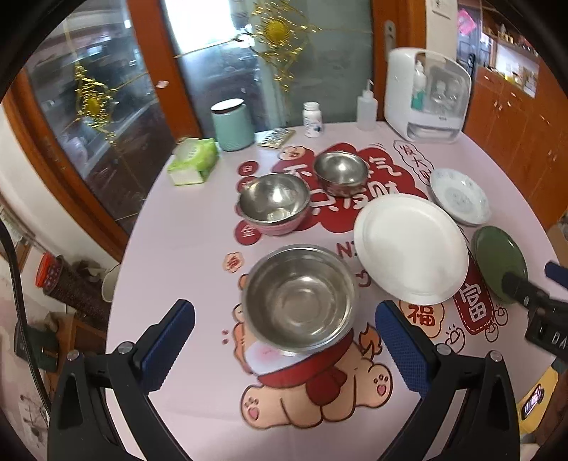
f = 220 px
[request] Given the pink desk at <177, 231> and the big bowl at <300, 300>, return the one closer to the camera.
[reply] the big bowl
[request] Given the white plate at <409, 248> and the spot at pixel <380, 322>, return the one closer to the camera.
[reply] the spot at pixel <380, 322>
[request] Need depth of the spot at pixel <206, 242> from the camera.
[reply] 40.6 cm
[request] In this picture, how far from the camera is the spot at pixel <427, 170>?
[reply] 45.4 cm
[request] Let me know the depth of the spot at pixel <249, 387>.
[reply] 25.0 cm
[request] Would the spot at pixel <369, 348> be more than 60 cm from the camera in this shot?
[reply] no
